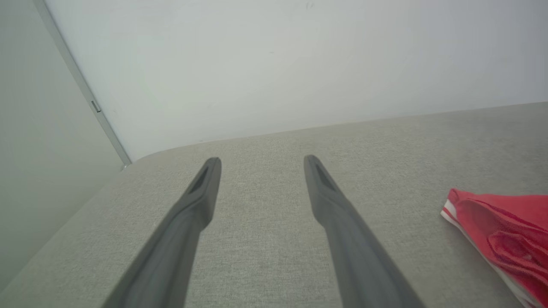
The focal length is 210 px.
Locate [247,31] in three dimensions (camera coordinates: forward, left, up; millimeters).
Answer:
(541, 67, 302)

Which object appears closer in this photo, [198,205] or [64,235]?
[198,205]

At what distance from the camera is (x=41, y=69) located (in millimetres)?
493

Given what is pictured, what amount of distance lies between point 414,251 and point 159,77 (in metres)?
0.695

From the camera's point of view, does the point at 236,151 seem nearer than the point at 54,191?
Yes

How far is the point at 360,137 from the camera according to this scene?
1.272 ft

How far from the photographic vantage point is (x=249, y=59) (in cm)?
57.3

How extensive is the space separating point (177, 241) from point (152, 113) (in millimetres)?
709

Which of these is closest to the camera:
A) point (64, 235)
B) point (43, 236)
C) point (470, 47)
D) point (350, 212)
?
point (350, 212)

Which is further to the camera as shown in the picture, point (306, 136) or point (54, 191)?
point (54, 191)

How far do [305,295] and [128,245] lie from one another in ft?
0.723

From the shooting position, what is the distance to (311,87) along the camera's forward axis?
59.9 cm

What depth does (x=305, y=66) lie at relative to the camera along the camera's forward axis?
57.3 cm

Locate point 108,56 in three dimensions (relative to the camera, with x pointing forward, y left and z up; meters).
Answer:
(0.581, 0.471, 0.262)

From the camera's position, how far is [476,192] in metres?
0.234

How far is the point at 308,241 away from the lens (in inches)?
8.65

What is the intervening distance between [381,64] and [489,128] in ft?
0.987

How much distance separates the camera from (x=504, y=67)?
55.0cm

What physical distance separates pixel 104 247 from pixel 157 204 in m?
0.080

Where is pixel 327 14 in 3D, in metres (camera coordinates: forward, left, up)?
(0.514, -0.133, 0.332)

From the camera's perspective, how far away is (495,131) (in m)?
0.336

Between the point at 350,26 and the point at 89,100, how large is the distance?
784mm

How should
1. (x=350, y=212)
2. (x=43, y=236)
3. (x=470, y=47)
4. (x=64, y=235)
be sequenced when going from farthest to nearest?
(x=470, y=47) → (x=43, y=236) → (x=64, y=235) → (x=350, y=212)
